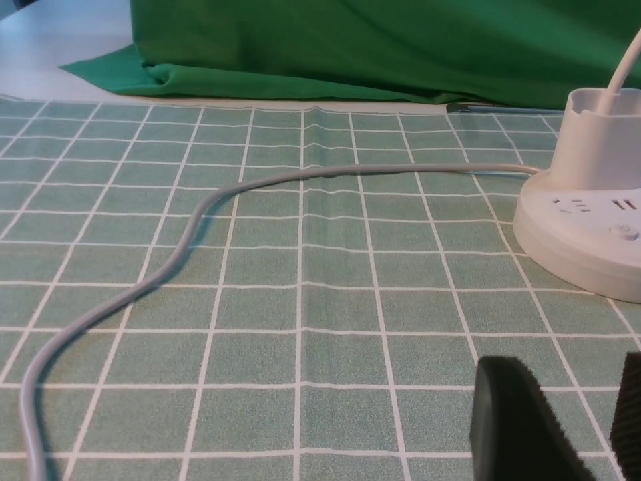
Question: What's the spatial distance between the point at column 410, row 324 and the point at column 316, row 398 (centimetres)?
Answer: 7.5 cm.

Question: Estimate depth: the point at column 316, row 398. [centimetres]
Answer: 28.5 cm.

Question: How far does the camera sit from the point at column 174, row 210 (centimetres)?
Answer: 41.5 cm.

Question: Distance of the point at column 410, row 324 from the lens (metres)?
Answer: 0.330 m.

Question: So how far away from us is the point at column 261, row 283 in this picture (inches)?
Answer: 13.9 in.

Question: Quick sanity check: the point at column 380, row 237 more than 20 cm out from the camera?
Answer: Yes.

